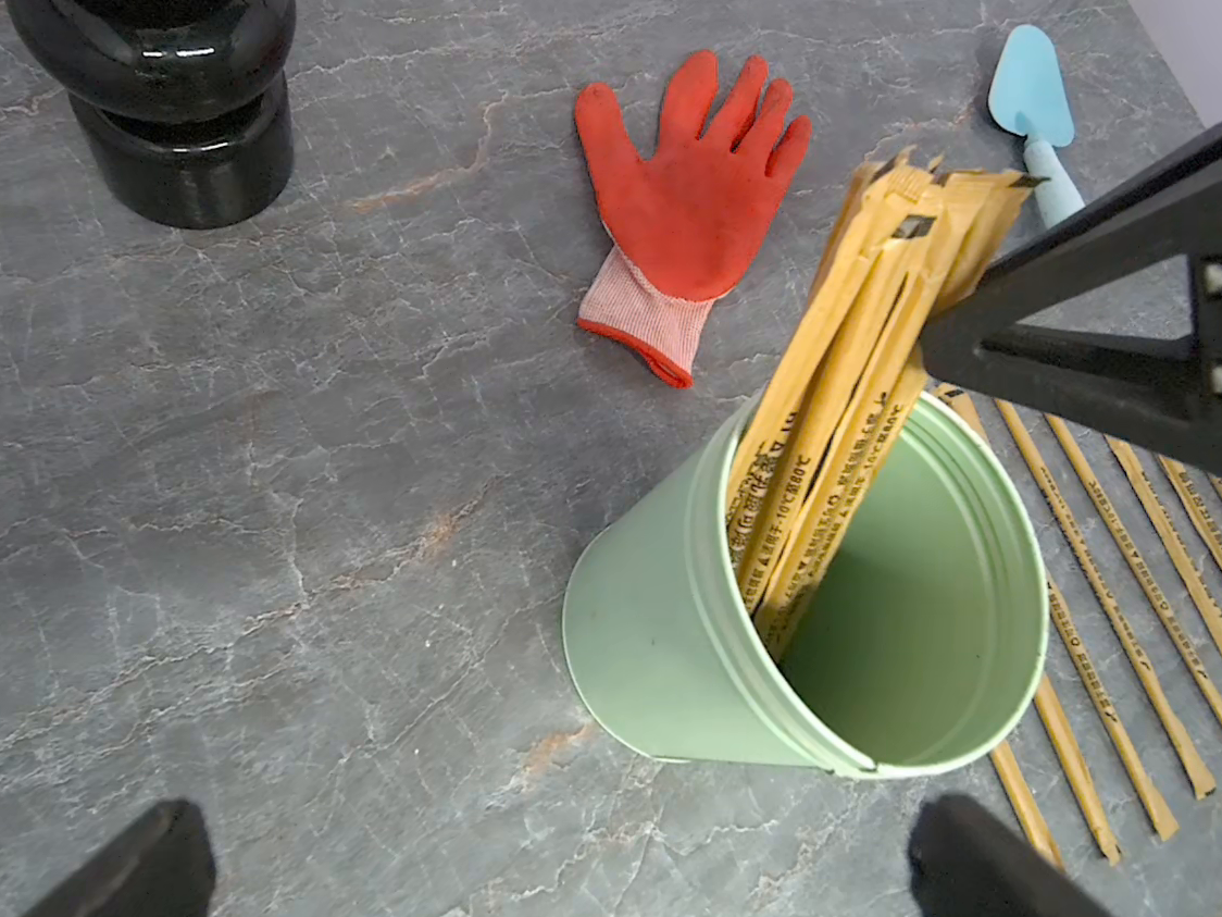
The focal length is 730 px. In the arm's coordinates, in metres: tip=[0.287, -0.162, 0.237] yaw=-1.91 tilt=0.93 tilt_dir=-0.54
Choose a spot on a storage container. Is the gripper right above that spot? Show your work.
Storage container: at (659, 654)
Spot straight below the gripper: (405, 807)
Gap right in the image ≈ 0.067 m
Gap up in the image ≈ 0.042 m
Image right, in the arm's axes = (cos(yaw), sin(yaw)) = (cos(-1.91), sin(-1.91)) = (-0.333, -0.943)
Image up, in the arm's axes = (-sin(yaw), cos(yaw)) = (0.943, -0.333)
Move = gap right * image right + gap up * image up = 0.067 * (-0.333, -0.943) + 0.042 * (0.943, -0.333) = (0.017, -0.077) m
Target = tip + move = (0.287, -0.162) + (0.017, -0.077) = (0.304, -0.239) m
Distance to move = sqrt(0.017^2 + (-0.077)^2) = 0.079 m
Lined up (within 0.02 m)? 0.079 >= 0.02, so no
